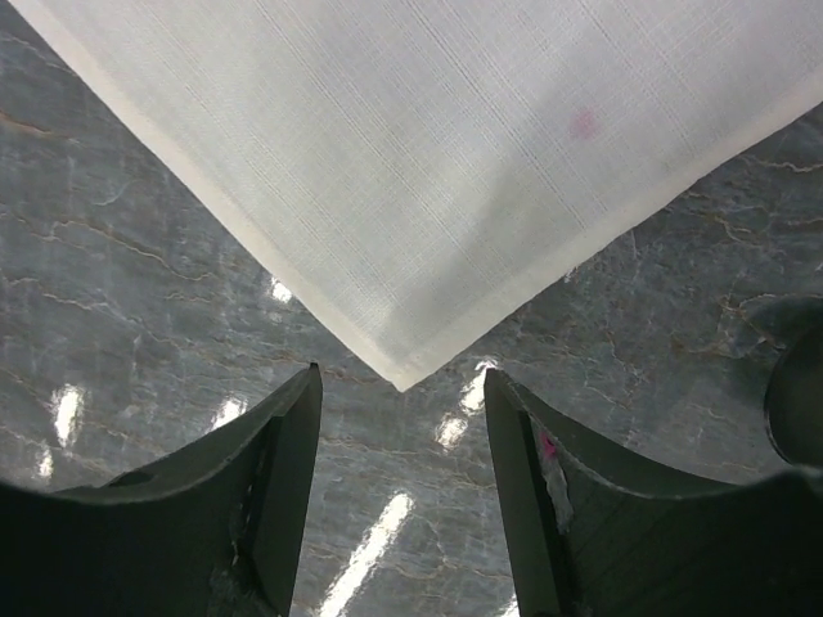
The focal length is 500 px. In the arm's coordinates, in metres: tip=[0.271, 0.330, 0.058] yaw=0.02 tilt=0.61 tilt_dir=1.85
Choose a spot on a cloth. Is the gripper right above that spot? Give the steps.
Cloth: at (418, 160)
Going straight down, the gripper lands at: (422, 337)
Gap right in the image ≈ -0.002 m
Gap up in the image ≈ 0.063 m
Image right, in the arm's axes = (cos(yaw), sin(yaw)) = (cos(0.02), sin(0.02)) = (1.000, 0.020)
Image up, in the arm's axes = (-sin(yaw), cos(yaw)) = (-0.020, 1.000)
Move = gap right × image right + gap up × image up = -0.002 × (1.000, 0.020) + 0.063 × (-0.020, 1.000) = (-0.003, 0.063) m
Target = tip + move = (0.271, 0.330) + (-0.003, 0.063) = (0.268, 0.393) m
Distance to move = √((-0.003)² + 0.063²) = 0.063 m
Lined up (within 0.02 m)? 0.063 ≥ 0.02, so no
